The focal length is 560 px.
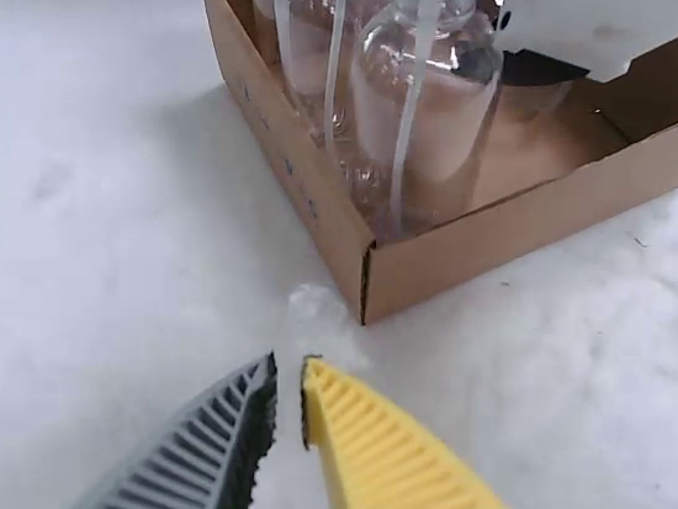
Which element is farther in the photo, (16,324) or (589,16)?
(16,324)

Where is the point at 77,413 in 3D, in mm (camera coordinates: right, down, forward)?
(-96, 58, 200)

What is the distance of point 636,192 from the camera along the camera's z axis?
0.25m

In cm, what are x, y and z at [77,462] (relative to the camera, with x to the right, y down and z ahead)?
(-9.1, 7.2, 19.0)

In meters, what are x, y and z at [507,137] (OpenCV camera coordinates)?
(0.085, -0.059, 0.287)

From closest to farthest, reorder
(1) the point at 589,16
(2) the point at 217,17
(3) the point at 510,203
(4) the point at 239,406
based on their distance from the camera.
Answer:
(4) the point at 239,406 < (1) the point at 589,16 < (3) the point at 510,203 < (2) the point at 217,17

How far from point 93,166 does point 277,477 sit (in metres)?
0.17

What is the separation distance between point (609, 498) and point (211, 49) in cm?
28.7

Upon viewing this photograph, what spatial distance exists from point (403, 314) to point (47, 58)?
0.827 feet

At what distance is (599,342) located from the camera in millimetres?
220

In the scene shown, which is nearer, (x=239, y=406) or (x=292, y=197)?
(x=239, y=406)

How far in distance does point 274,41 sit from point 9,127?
5.67 inches

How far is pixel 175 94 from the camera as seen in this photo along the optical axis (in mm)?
299

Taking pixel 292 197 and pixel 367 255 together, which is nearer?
pixel 367 255

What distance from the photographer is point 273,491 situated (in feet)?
0.61

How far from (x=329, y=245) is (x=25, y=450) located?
0.13 metres

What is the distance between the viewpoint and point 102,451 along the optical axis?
0.630ft

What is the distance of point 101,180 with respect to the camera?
10.40 inches

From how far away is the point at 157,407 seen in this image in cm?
20.2

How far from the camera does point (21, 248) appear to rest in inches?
9.49

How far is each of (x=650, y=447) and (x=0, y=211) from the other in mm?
284

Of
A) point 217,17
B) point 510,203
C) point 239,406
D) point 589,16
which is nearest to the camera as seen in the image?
point 239,406

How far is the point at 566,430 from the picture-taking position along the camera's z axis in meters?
0.20
